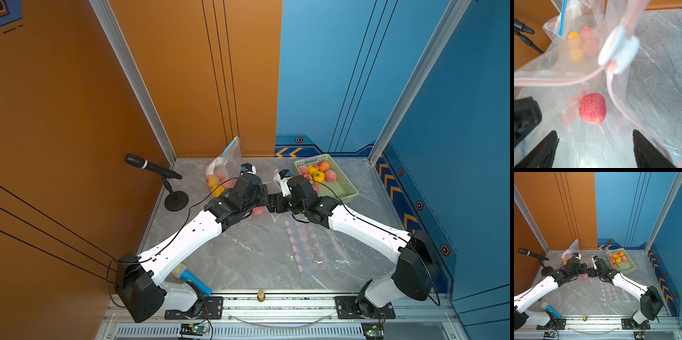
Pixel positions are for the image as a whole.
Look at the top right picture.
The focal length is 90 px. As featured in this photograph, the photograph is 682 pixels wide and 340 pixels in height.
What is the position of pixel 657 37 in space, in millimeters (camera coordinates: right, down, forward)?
(201, -147, 323)

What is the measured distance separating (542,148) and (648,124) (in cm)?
25.2

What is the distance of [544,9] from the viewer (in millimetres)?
522

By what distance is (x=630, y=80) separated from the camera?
0.30 metres

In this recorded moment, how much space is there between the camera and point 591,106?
193 mm

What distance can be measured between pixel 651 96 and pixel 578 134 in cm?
24.8

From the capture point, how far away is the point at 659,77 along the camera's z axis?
0.28 meters

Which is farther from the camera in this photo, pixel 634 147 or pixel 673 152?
pixel 673 152

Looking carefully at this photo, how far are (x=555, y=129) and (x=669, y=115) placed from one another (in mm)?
359

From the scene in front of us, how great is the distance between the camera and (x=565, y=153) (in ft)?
0.98

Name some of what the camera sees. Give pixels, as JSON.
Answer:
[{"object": "pink zipper", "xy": [550, 80]}, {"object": "white slider", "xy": [618, 49]}]

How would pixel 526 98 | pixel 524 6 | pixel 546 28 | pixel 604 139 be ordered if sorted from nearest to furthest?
pixel 526 98
pixel 546 28
pixel 604 139
pixel 524 6

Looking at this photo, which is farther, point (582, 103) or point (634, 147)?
point (582, 103)

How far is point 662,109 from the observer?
9.78 inches

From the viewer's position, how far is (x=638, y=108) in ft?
0.88

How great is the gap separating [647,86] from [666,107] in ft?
0.22

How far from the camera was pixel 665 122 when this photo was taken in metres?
0.24

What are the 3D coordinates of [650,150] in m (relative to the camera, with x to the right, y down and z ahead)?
(0.037, 0.044, 0.070)
